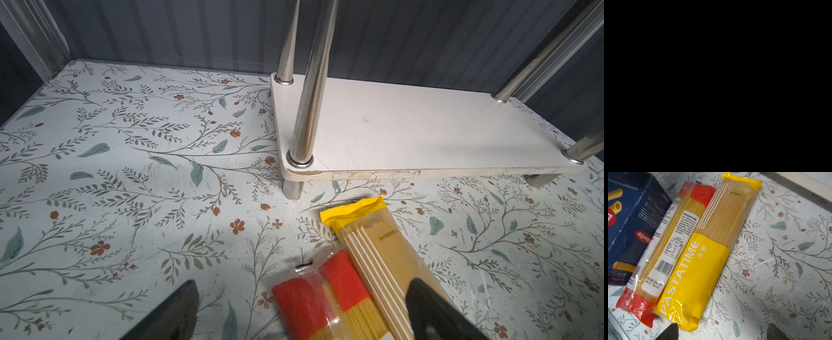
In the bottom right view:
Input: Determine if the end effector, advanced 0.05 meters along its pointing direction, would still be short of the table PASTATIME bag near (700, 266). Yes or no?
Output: Yes.
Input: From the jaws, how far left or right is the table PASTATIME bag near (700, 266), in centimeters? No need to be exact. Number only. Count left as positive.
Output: +4
